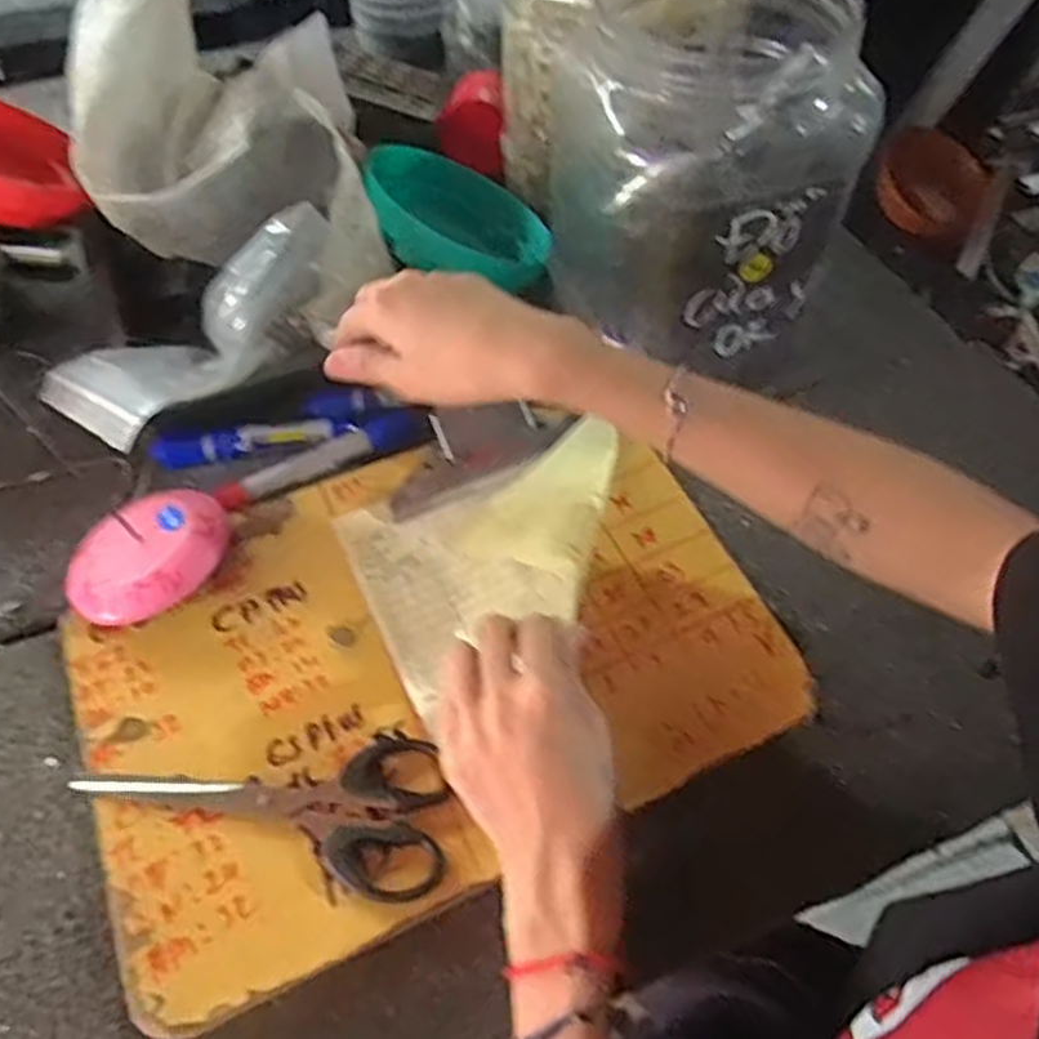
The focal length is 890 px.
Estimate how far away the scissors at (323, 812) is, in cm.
41.3
